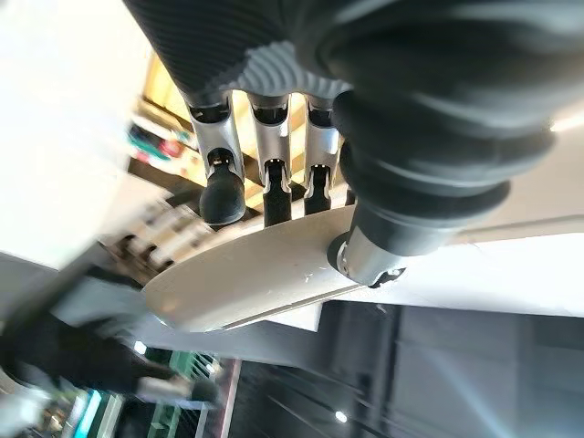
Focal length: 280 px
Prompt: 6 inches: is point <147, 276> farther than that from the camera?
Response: yes

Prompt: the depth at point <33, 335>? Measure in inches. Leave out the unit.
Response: 7.2

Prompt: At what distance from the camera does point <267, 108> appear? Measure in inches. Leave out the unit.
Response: 4.9

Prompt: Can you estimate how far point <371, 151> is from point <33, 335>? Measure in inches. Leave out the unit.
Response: 9.4

